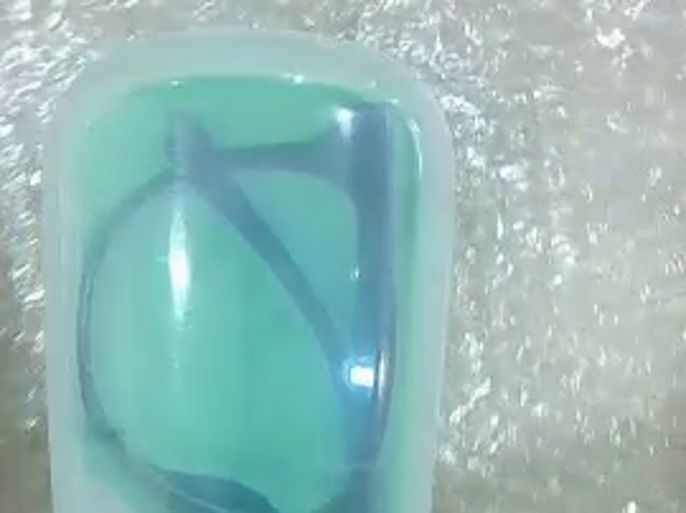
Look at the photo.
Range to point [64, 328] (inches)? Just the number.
4.9
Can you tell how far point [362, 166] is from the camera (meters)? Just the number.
0.127
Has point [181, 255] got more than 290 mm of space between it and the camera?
no
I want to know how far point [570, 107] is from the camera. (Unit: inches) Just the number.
8.1
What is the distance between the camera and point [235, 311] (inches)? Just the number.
4.9
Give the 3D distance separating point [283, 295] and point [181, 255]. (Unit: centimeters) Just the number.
1.5
